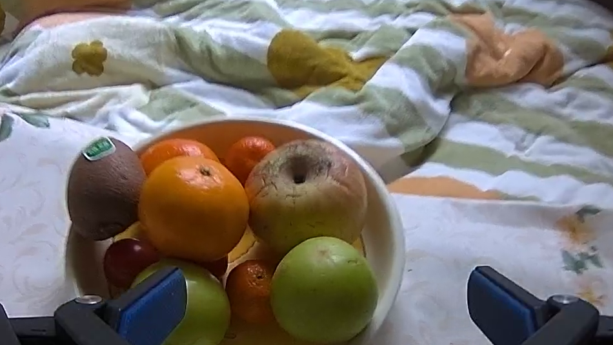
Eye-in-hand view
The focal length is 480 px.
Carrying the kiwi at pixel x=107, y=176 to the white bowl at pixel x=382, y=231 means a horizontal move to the right in the frame.
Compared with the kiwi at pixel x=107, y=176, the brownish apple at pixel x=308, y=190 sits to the right in the photo.
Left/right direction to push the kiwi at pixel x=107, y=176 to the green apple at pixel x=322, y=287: right.
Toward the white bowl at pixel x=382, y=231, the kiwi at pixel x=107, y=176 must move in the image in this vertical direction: down.
